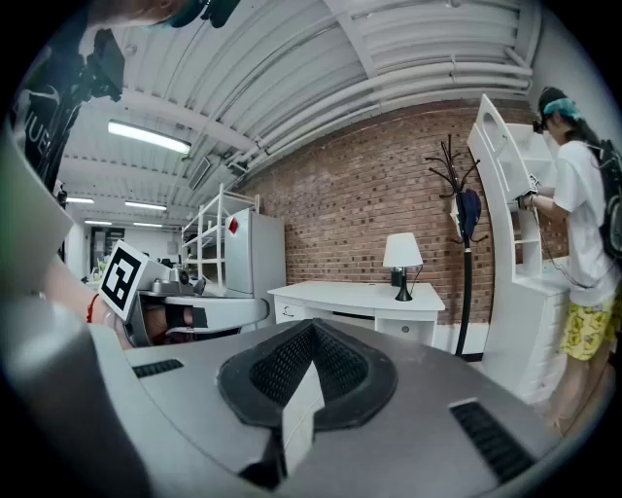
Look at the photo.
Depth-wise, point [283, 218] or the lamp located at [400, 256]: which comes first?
lamp located at [400, 256]
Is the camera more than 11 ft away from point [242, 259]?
No
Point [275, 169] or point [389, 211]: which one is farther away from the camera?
point [275, 169]
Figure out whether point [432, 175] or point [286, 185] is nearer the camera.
point [432, 175]
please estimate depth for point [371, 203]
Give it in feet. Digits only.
4.3
